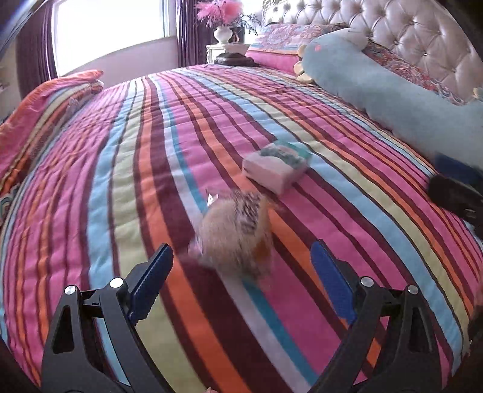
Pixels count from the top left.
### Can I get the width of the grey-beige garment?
Not in the image

